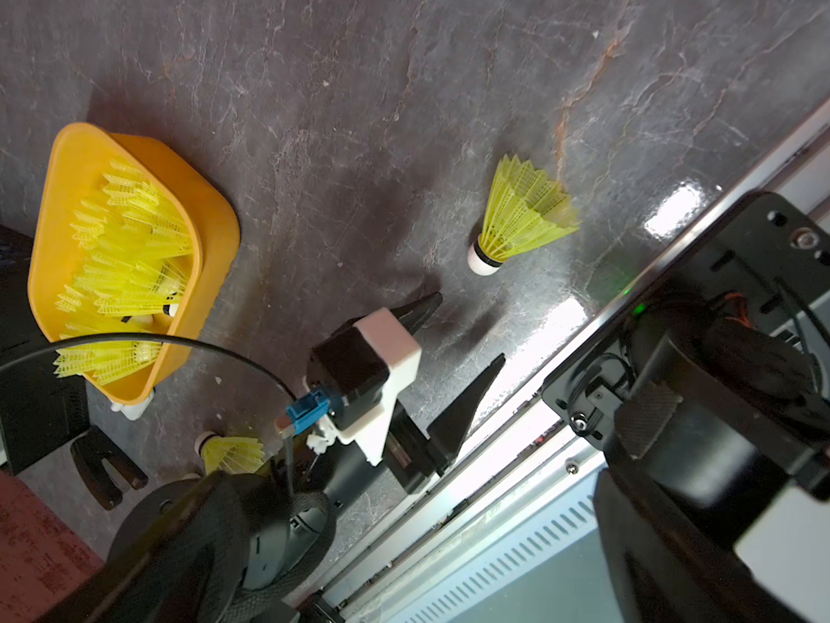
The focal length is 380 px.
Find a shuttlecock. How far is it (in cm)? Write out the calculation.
Pixel: (531, 214)
Edge pixels: (486, 211), (560, 237)
Span in the image = sqrt((560 - 486)^2 + (237 - 211)^2) = 78 px
Actual span ≈ 5.6 cm
Distance from the camera = focal length * actual span / span in the image = 380 * 5.6 / 78 = 27.3 cm
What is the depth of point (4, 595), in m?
0.61
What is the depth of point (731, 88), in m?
0.23
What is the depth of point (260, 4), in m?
0.30
